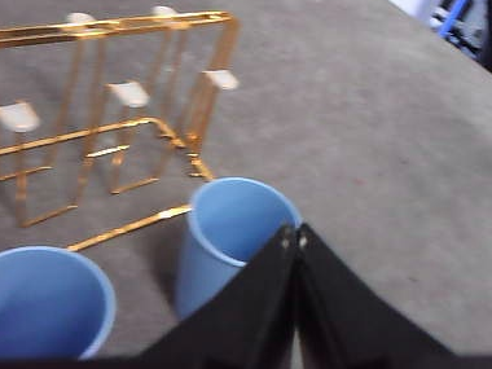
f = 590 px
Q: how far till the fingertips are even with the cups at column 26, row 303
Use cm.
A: Still 17.8 cm.
